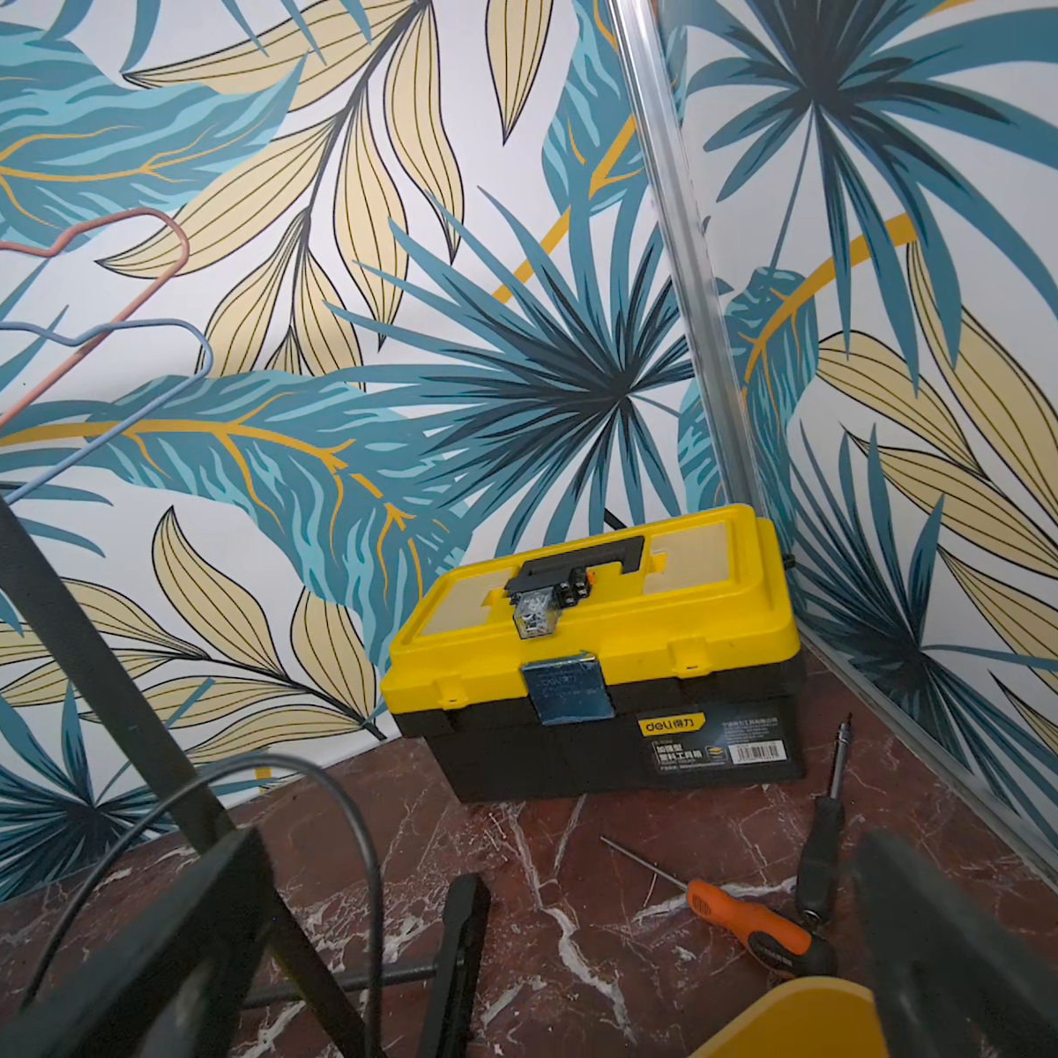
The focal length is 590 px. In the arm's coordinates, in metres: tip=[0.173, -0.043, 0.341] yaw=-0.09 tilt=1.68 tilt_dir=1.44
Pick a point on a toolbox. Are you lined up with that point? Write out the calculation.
Toolbox: at (592, 659)
Going straight down, the gripper lands: below the picture
Offset right in the picture ≈ -0.033 m
Offset up in the picture ≈ 0.327 m
Picture right, in the arm's axes = (cos(yaw), sin(yaw)) = (cos(-0.09), sin(-0.09)) = (0.996, -0.090)
Picture up, in the arm's axes = (-sin(yaw), cos(yaw)) = (0.090, 0.996)
Move = offset right × picture right + offset up × picture up = -0.033 × (0.996, -0.090) + 0.327 × (0.090, 0.996) = (-0.003, 0.329) m
New position = tip + move = (0.173, -0.043) + (-0.003, 0.329) = (0.170, 0.286) m
Length of the move = √((-0.003)² + 0.329²) = 0.329 m
Lined up (within 0.02 m)? 0.329 ≥ 0.02, so no
